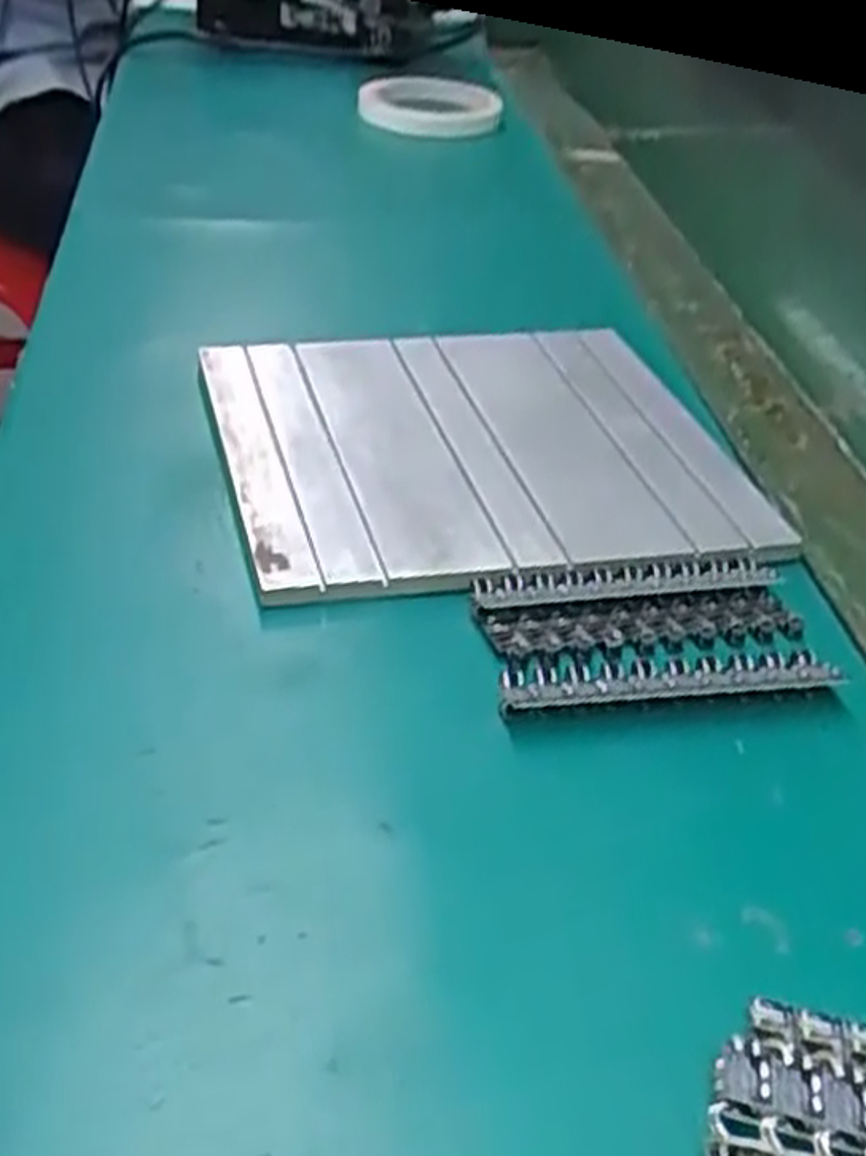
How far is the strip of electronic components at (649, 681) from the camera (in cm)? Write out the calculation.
Edges: (499, 693), (840, 670)
Real size ≈ 10.9 cm
Apparent size = √((840 - 499)² + (693 - 670)²) = 342 px
Focal length ≈ 1210 px
Distance from the camera = focal length × real size / apparent size = 1210 × 10.9 / 342 = 38.6 cm
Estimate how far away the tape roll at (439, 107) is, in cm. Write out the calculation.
Edges: (357, 103), (503, 112)
Real size ≈ 11.0 cm
Apparent size = √((503 - 357)² + (112 - 103)²) = 146 px
Distance from the camera = focal length × real size / apparent size = 1210 × 11.0 / 146 = 91.2 cm
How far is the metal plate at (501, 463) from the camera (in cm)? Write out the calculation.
Edges: (250, 563), (794, 528)
Real size ≈ 22.0 cm
Apparent size = √((794 - 250)² + (563 - 528)²) = 545 px
Distance from the camera = focal length × real size / apparent size = 1210 × 22.0 / 545 = 48.8 cm
